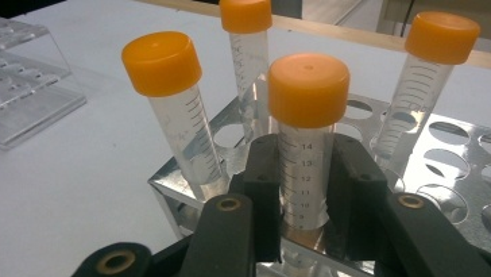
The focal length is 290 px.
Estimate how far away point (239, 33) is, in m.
0.119
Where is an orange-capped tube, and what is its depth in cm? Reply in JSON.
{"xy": [308, 76], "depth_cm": 6.0}
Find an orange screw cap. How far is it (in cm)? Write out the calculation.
Location: (443, 34)
Edges: (412, 27), (471, 47)
Span in pixels = √((471 - 412)² + (47 - 27)²) = 62 px
Real span ≈ 2.0 cm
Depth = focal length × real span / span in pixels = 290 × 2.0 / 62 = 9.4 cm
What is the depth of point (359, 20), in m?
2.347
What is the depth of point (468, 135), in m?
0.139
